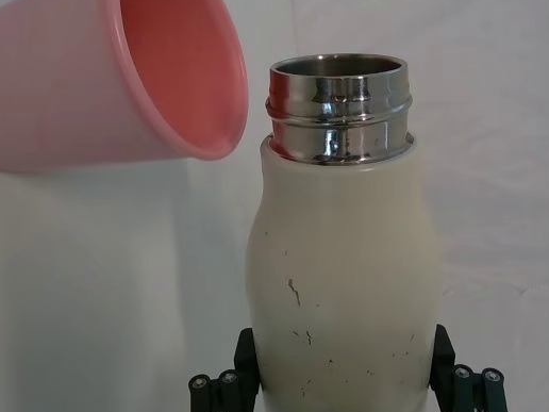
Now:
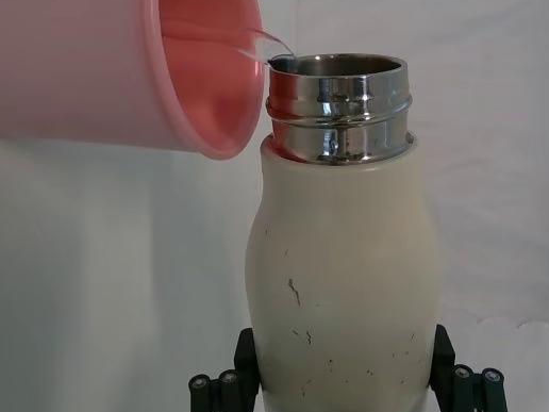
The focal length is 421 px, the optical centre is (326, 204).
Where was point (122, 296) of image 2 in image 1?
[157, 307]
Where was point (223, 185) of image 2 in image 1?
[242, 192]
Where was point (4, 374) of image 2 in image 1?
[57, 386]
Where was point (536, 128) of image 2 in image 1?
out of view
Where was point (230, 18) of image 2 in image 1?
[208, 28]
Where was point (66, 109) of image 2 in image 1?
[66, 135]
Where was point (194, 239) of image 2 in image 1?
[220, 246]
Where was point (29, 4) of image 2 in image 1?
[17, 46]
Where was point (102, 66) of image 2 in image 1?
[87, 90]
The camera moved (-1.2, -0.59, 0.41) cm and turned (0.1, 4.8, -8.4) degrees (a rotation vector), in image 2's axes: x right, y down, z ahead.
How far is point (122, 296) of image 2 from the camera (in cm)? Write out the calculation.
Match in image 1: (157, 307)
Lens distortion: small
With the camera's turn undone = (157, 307) rotated by (-0.1, -4.8, 8.4) degrees = (100, 282)
Disparity in x = 100 − 122 = -22 px
Pixels from centre = 100 − 326 = -226 px
Depth = (focal length × move right − pixels from centre × move ahead) / disparity = (421 × (-1.2) − (-226) × 0.41) / (-22) = (-505.2 − (-92.66)) / (-22) = -412.54 / (-22) = 18.8 cm
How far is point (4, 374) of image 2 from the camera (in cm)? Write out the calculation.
Match in image 1: (57, 386)
Lens distortion: small
With the camera's turn undone = (57, 386) rotated by (-0.1, -4.8, 8.4) degrees = (-22, 352)
Disparity in x = -22 − 4 = -26 px
Pixels from centre = -22 − 326 = -348 px
Depth = (focal length × move right − pixels from centre × move ahead) / disparity = (421 × (-1.2) − (-348) × 0.41) / (-26) = (-505.2 − (-142.68)) / (-26) = -362.52 / (-26) = 13.9 cm
